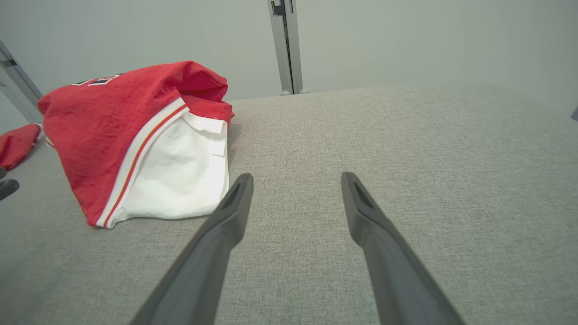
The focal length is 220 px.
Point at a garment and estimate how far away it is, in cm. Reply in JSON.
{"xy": [137, 122], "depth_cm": 22.9}
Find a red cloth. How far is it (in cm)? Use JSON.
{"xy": [97, 111], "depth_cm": 22.1}
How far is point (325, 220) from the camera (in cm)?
19.7
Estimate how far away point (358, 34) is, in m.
0.661
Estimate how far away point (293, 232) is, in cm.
19.3
